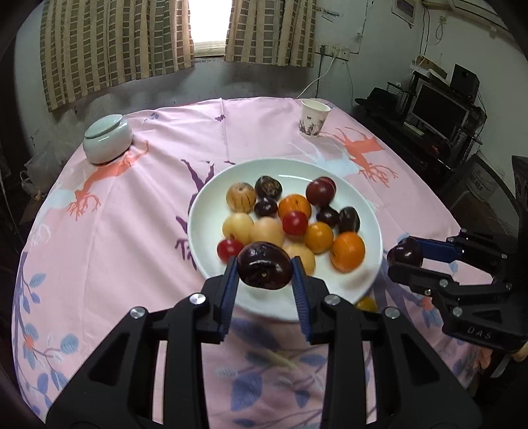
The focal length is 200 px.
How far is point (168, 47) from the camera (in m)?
0.622
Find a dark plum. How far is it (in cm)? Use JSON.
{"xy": [264, 265], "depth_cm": 10.7}
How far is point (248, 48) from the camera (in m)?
0.746
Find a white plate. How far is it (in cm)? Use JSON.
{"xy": [211, 204], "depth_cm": 27.1}
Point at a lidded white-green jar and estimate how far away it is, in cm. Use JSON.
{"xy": [107, 139], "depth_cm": 33.1}
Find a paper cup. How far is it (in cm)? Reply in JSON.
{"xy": [313, 118], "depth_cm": 42.6}
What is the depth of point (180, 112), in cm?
52.1
